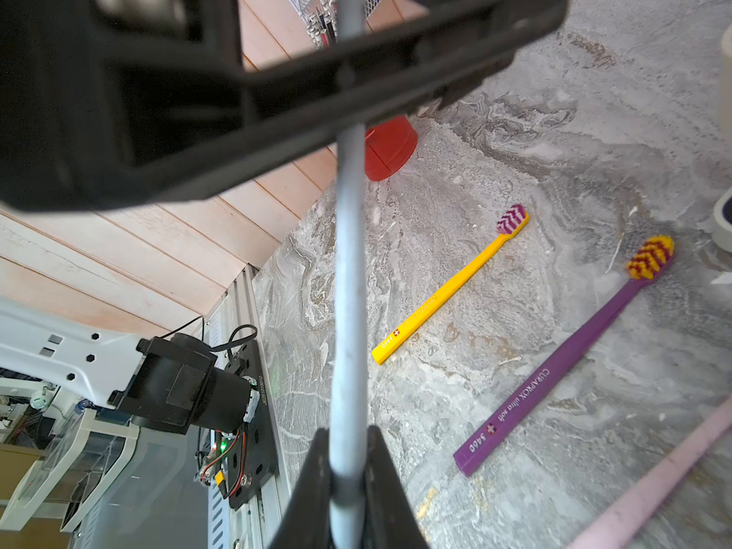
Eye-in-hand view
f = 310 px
Tell me the distance from the camera to point (223,291). In cm, please. Roughly is fine. Answer: 65 centimeters
What's the distance from my viewpoint to point (34,400) in cm? Roughly is fine. Answer: 85 centimeters
I want to know how far point (494,279) is from the camera. In cm, please. Roughly is fine. Answer: 26 centimeters
If I'm looking through this camera, how far away is point (568,187) in cm? Roughly is fine. Answer: 26 centimeters
Does point (565,492) sit beyond the 10 centimeters mark from the camera? True or false? Answer: True
Kindly provide the distance between point (565,492) and point (568,187). In cm, please. Roughly is fine. Answer: 20 centimeters
Quick one: depth of point (511,494) in cm? Roughly is fine. Answer: 19 centimeters
